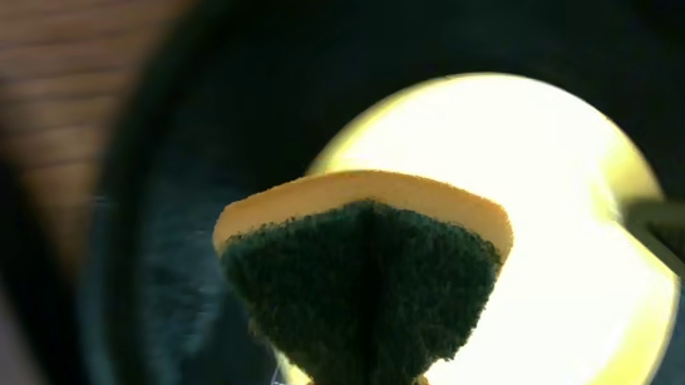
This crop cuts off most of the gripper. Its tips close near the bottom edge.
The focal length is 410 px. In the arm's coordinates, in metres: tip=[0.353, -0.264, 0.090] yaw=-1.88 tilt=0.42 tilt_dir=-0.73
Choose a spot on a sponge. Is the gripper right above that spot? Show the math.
Sponge: pixel (364, 282)
Going straight down, the gripper lands at: (364, 371)
Gap right in the image ≈ -0.004 m
Gap up in the image ≈ 0.025 m
Image right, in the arm's axes = (cos(yaw), sin(yaw)) = (cos(-1.88), sin(-1.88)) = (-0.304, -0.953)
Image up, in the arm's axes = (-sin(yaw), cos(yaw)) = (0.953, -0.304)
Move = gap right · image right + gap up · image up = -0.004 · (-0.304, -0.953) + 0.025 · (0.953, -0.304) = (0.025, -0.004) m
New position = tip + move = (0.353, -0.264) + (0.025, -0.004) = (0.378, -0.268) m
Distance to move = √(0.025² + (-0.004)²) = 0.025 m
Lined up (within 0.02 m)? 0.025 ≥ 0.02, so no
